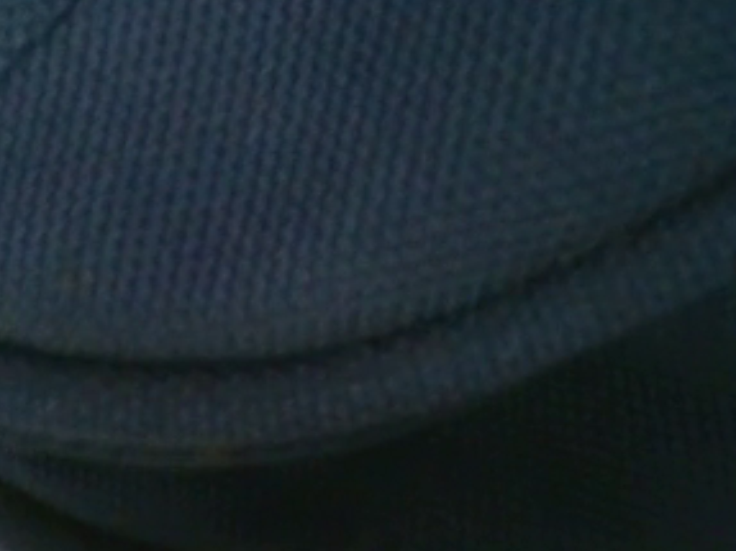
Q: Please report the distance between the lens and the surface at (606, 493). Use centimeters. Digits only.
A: 7.1
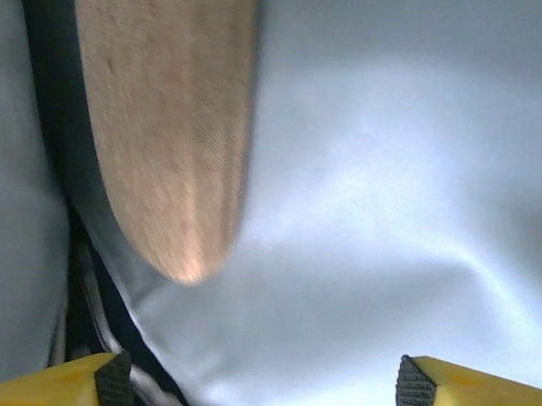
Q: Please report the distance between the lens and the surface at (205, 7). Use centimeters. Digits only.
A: 11.7
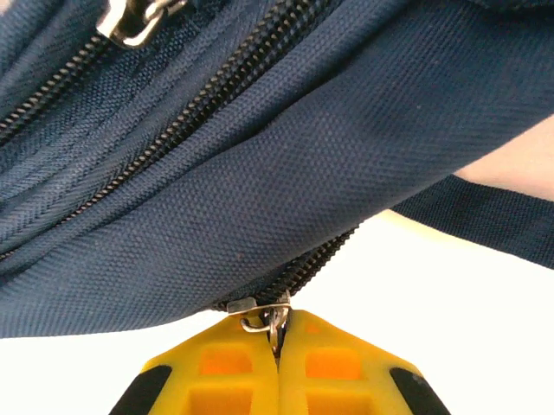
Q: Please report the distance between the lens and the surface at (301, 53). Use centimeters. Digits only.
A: 6.9
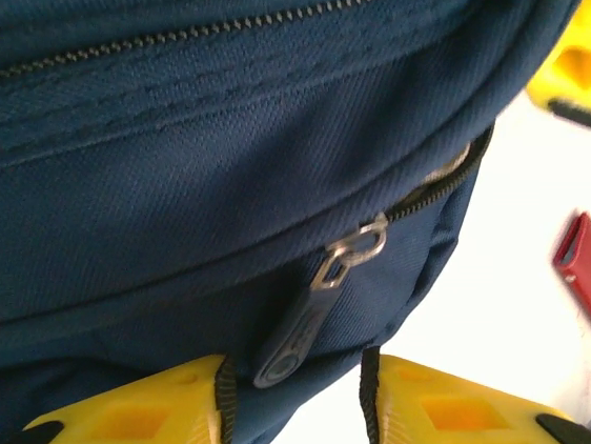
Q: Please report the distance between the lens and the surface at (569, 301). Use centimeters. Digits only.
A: 38.1
